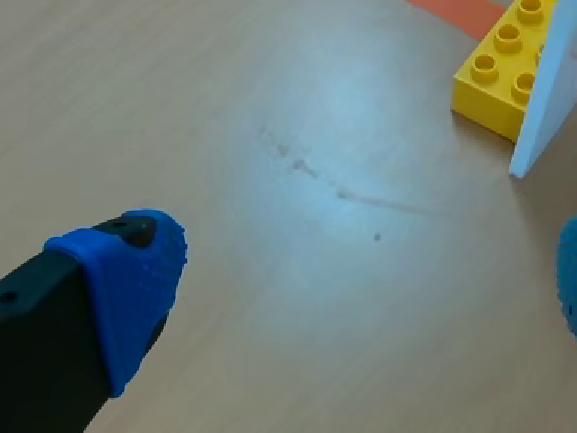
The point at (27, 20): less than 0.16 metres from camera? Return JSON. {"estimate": false}
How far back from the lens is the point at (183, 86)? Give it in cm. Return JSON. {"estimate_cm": 24.3}
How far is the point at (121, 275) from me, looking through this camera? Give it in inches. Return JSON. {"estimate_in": 4.1}
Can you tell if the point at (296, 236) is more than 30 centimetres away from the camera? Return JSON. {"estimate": false}
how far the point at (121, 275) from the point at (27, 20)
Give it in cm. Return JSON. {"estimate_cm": 21.6}
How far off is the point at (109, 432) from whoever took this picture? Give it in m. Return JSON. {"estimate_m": 0.190}
